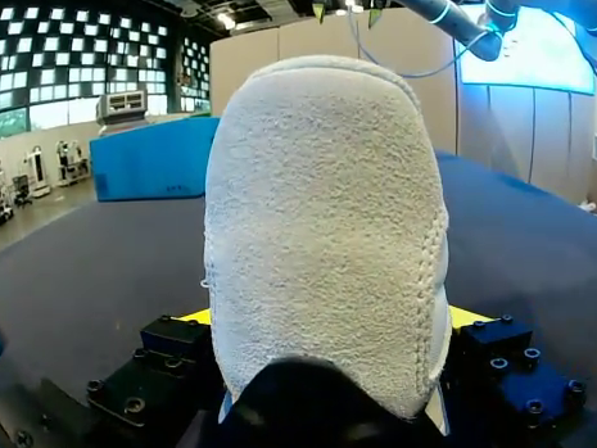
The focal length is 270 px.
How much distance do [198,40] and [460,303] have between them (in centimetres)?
836.7

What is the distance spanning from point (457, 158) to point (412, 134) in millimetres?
819

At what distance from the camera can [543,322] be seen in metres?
0.107

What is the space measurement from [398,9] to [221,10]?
5.629 m

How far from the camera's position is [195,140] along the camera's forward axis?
1.465ft

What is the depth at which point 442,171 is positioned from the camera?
21.22 inches

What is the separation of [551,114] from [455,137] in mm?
996

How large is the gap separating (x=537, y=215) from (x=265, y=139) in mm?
377

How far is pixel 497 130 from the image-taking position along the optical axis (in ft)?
5.649

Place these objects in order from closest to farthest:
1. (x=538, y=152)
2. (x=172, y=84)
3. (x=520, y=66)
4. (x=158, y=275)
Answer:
1. (x=158, y=275)
2. (x=520, y=66)
3. (x=538, y=152)
4. (x=172, y=84)

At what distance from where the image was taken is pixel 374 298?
0.053 m

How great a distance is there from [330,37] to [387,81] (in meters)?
2.453

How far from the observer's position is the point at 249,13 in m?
5.376

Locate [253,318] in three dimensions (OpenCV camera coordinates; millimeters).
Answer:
(-10, 21, 57)

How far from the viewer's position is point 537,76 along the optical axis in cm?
104.7

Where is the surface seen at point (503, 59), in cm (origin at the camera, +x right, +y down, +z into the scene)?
(136.9, -111.6, 119.6)

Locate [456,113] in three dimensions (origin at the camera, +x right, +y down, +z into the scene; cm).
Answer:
(127.2, -89.6, 181.0)

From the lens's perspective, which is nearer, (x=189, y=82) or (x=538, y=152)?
(x=538, y=152)

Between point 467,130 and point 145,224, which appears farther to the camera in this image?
point 467,130

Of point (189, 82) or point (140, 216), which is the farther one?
point (189, 82)

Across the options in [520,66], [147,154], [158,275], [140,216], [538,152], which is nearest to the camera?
[158,275]

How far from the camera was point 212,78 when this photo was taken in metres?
2.433

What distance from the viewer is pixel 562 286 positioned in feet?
0.417
